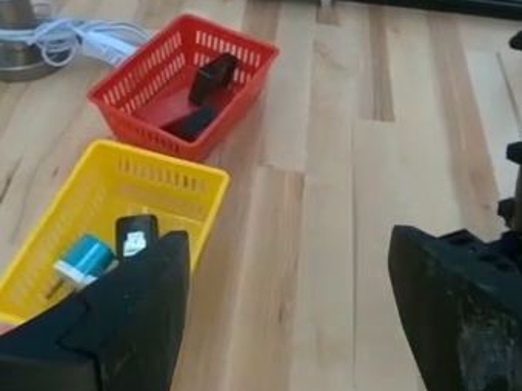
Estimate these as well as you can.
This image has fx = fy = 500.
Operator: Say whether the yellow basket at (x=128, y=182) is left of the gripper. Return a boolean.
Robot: true
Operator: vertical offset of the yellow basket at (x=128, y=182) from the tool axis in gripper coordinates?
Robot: down by 9.7 cm
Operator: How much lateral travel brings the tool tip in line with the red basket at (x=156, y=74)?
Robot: left by 10.4 cm
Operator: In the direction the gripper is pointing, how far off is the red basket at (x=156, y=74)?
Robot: 39.8 cm
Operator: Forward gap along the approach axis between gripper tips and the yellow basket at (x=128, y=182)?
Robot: 28.2 cm
